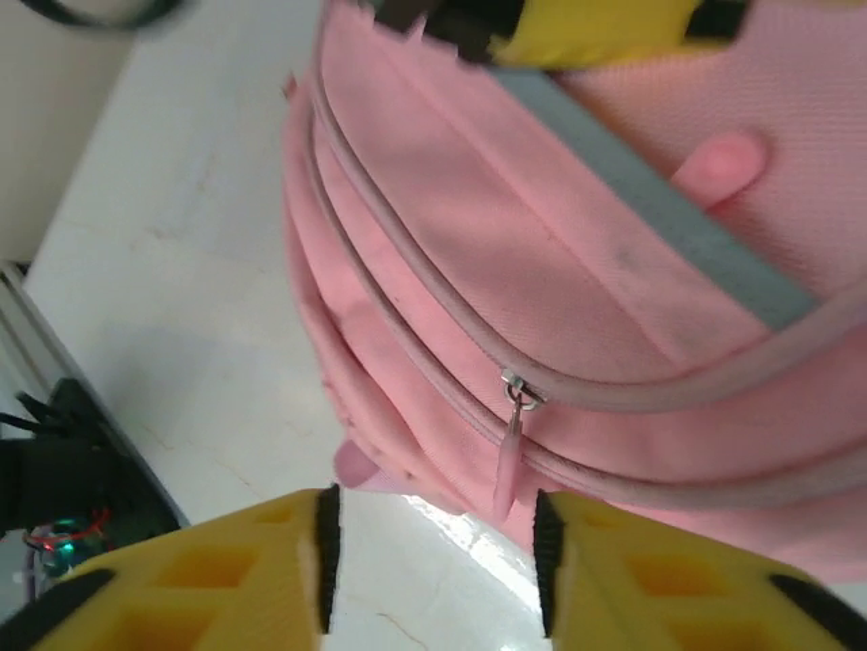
Query: If you had to point to where the bag @ x=591, y=277 isn't, would you point left or right of centre?
1: left 2: right
Result: 1: left
Query: After a left-right mirror of this image, would the part of the bag @ x=591, y=277 sit in the right or left half?
1: left 2: right
Result: 1: left
